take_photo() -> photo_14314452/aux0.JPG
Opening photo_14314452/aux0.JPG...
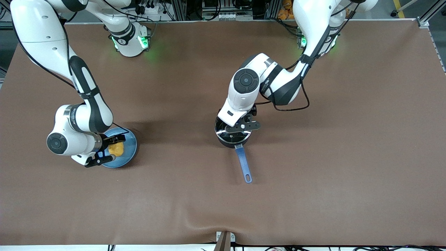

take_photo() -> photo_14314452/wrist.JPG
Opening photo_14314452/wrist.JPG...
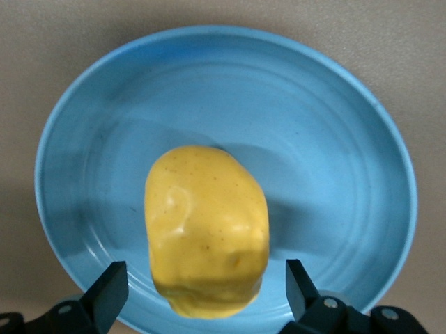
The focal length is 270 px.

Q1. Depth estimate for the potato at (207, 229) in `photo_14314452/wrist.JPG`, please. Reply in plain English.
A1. Somewhere near 11.8 centimetres.

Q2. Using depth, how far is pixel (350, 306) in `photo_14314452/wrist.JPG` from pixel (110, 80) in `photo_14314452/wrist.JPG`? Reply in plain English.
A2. roughly 14.2 centimetres

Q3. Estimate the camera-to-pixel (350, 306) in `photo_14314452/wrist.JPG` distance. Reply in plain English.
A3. It's roughly 10.5 centimetres from the lens.

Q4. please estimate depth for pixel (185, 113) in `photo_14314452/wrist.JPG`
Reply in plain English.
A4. About 13.9 centimetres from the camera.

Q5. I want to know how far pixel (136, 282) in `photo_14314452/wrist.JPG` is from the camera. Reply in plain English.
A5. Pixel (136, 282) in `photo_14314452/wrist.JPG` sits about 18.2 centimetres away.

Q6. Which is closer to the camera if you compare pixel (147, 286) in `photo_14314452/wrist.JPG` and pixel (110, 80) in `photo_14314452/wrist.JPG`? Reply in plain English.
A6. That's pixel (110, 80) in `photo_14314452/wrist.JPG`.

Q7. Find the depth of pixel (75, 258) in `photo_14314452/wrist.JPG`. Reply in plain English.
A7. The camera is 16.9 centimetres from pixel (75, 258) in `photo_14314452/wrist.JPG`.

